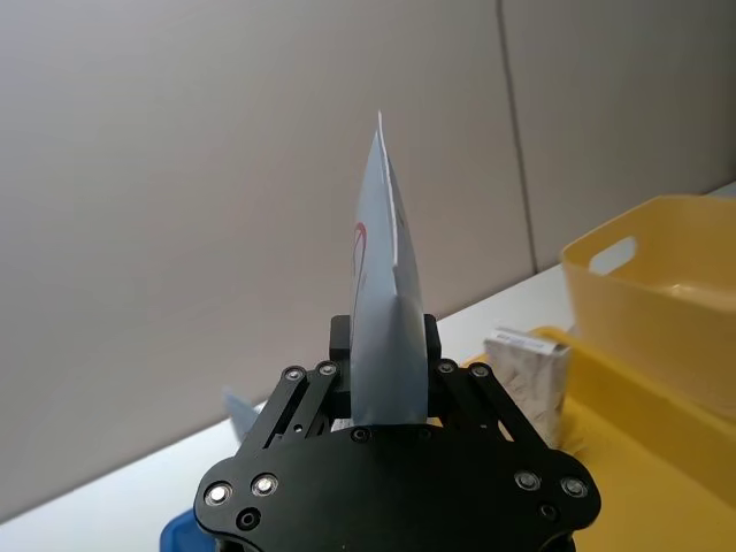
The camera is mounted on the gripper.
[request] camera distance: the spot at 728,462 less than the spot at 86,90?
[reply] yes
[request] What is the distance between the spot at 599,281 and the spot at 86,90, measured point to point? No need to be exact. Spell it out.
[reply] fifty centimetres
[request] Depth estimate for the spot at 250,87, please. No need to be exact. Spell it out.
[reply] forty-five centimetres
